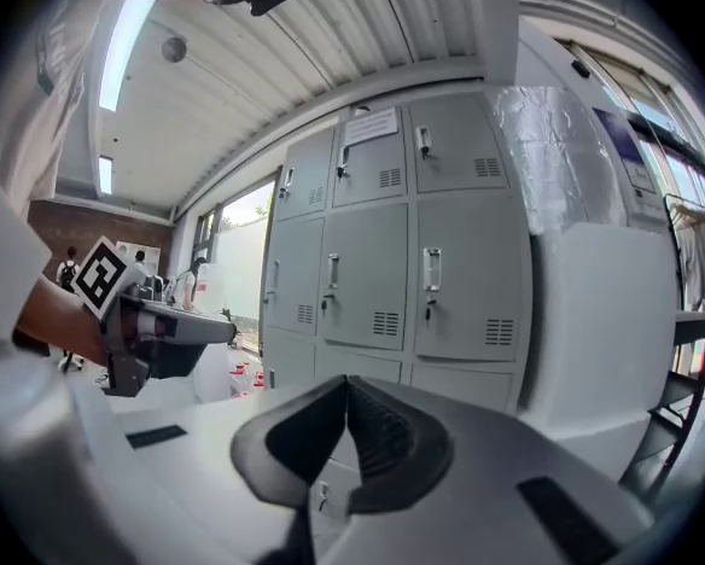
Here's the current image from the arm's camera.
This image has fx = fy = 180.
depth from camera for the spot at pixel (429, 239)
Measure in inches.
17.9 in

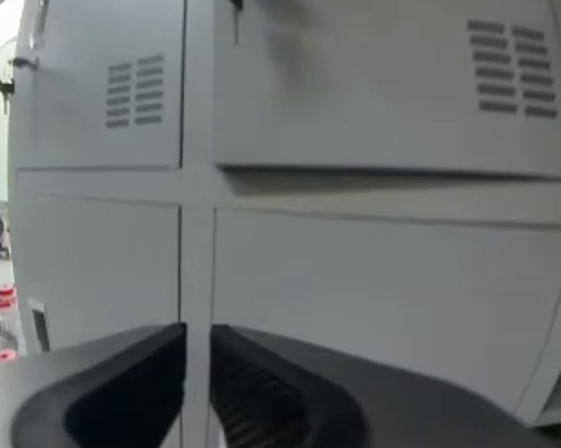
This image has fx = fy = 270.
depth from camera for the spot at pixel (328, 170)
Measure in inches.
7.0 in

